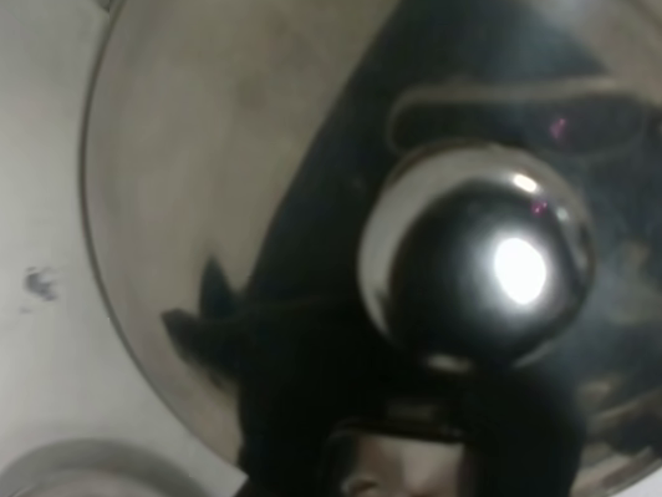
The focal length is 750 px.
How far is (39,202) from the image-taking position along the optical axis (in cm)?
20.8

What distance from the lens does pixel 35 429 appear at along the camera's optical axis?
22.4 cm

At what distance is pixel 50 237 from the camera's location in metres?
0.210

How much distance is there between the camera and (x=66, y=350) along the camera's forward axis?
0.217 meters

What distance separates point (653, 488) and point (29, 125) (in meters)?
0.187

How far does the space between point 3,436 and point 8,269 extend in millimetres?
52

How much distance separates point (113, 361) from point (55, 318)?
0.020 metres

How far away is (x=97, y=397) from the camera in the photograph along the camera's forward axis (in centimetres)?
21.7

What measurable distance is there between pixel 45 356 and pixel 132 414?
0.098 ft

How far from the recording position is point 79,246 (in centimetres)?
20.9

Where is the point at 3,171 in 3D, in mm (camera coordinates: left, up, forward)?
(88, 21, 208)

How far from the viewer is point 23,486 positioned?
0.230 metres

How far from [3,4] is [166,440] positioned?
0.123m

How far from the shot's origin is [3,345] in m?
0.221

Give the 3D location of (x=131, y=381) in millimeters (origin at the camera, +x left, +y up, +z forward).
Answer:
(56, -37, 214)

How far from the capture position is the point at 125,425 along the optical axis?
0.711ft

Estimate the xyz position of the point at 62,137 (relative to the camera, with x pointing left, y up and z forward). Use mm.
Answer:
(70, 29, 202)
